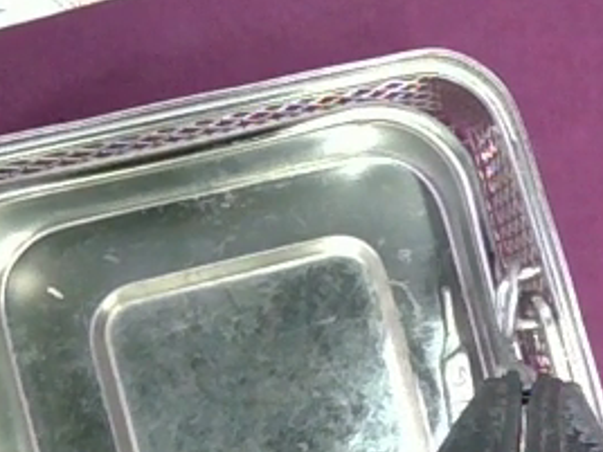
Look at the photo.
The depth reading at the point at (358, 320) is 32.9 cm.
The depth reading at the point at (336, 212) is 33.1 cm.
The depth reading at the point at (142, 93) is 34.5 cm.
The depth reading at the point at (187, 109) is 27.4 cm.
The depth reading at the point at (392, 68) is 27.1 cm.
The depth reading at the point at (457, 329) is 32.6 cm.
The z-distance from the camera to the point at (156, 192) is 33.1 cm.
